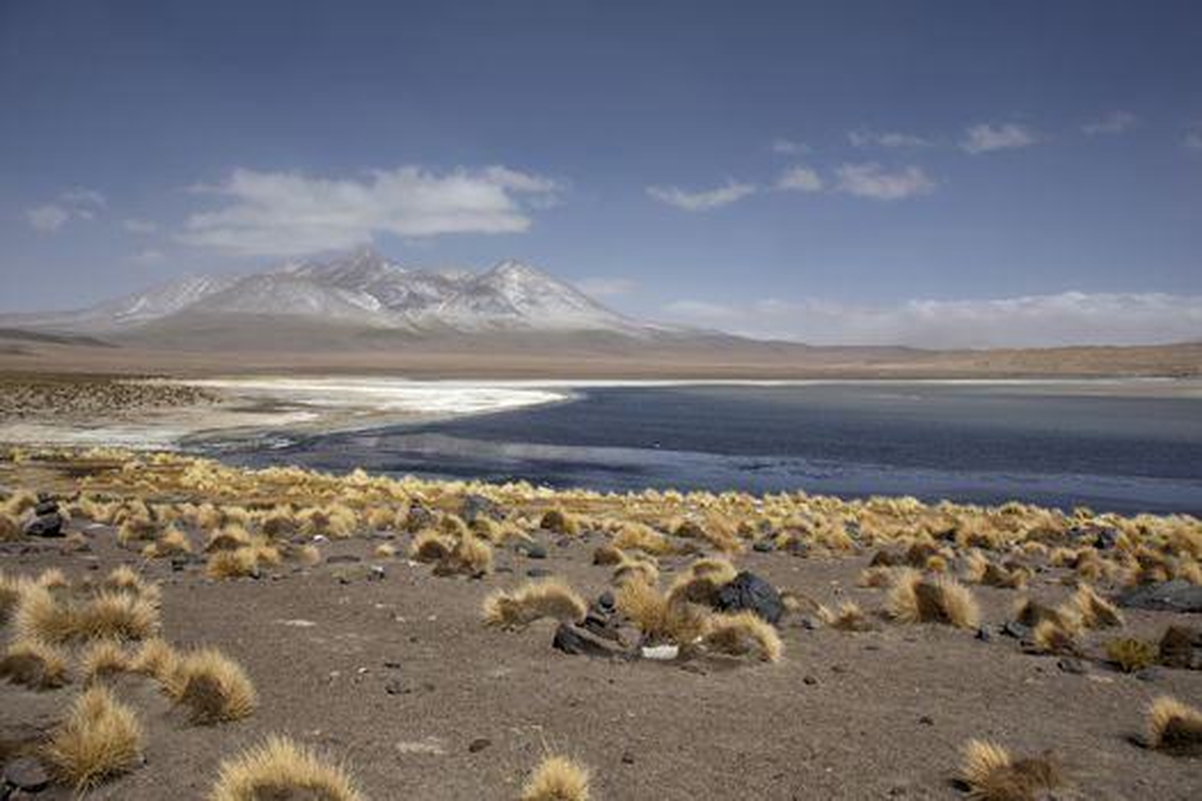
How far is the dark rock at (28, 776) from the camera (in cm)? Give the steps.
Edges: (0, 777), (50, 777)
True size ≈ 30.2 cm
Apparent size = 50 - 0 = 50 px
Focal length ≈ 970 px
Depth = focal length * true size / apparent size = 970 * 30.2 / 50 = 585.9 cm
